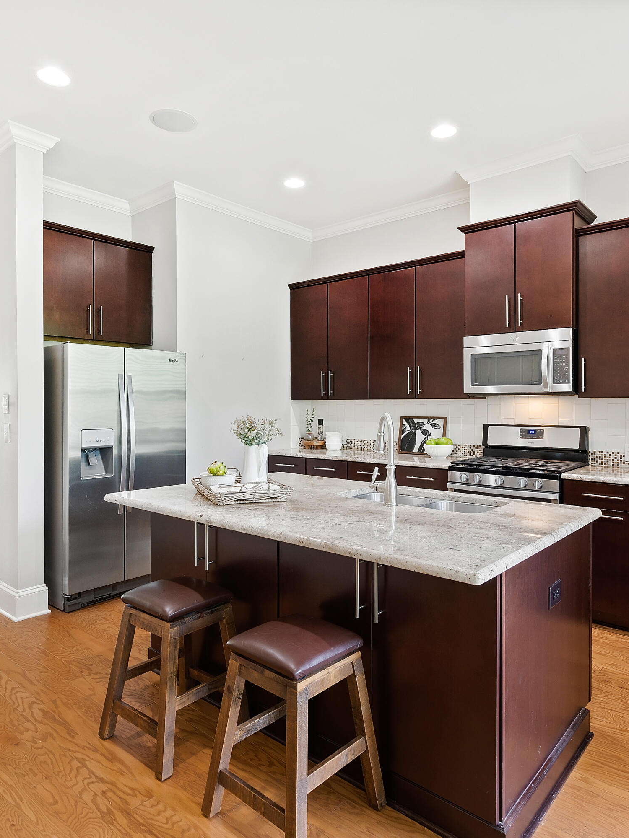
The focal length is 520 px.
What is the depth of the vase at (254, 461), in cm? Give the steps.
Endpoints: (255, 444), (254, 482)
Actual size ~ 19.9 cm
Apparent size = sqrt((255 - 254)**2 + (482 - 444)**2) = 38 px
Distance from the camera = focal length * actual size / apparent size = 520 * 19.9 / 38 = 272.3 cm
